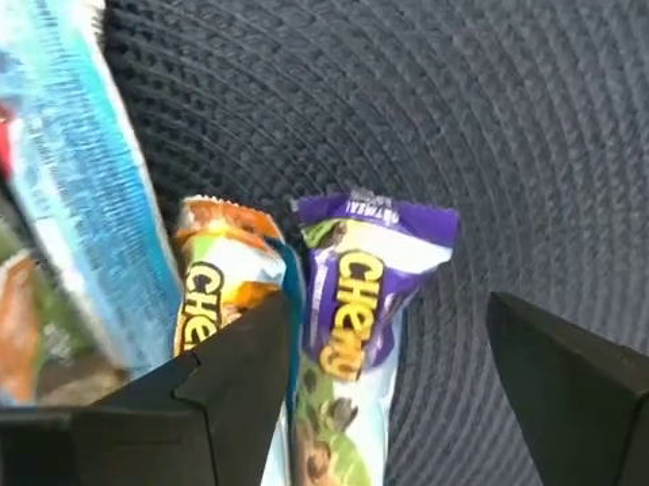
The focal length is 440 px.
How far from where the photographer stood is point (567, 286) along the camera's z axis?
0.130 metres

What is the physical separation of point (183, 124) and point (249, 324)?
0.061m

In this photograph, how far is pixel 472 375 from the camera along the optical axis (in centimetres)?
14.1

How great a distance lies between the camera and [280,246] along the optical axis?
0.113 metres

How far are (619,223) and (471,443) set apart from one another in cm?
8.8

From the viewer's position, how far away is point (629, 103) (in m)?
0.111

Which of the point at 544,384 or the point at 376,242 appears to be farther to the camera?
the point at 376,242

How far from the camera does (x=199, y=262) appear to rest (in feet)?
0.353

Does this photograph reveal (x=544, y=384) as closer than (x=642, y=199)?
Yes

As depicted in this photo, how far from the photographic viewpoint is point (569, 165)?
11.8 centimetres

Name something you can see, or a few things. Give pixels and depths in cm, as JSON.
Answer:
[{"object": "purple-wrapped granola bar", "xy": [360, 336], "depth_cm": 10.9}]

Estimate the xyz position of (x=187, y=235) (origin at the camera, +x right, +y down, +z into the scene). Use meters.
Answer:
(-0.034, -0.002, 0.112)

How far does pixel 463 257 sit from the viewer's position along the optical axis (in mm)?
128

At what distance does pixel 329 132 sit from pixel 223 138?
2.8 cm

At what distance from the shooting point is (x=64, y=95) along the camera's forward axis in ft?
0.311

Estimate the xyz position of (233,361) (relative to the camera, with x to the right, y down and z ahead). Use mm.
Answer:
(-14, 19, 71)

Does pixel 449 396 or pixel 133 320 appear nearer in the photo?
pixel 133 320

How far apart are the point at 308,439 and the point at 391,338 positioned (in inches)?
1.36
